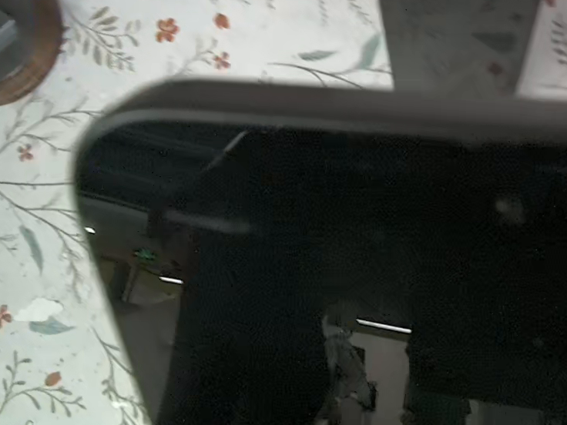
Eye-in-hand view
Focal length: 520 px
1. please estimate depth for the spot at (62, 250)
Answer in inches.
approximately 15.7 in
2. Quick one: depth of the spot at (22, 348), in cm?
approximately 40.3 cm
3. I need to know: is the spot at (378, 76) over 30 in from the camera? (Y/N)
N
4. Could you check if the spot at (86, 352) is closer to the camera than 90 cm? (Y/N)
Y
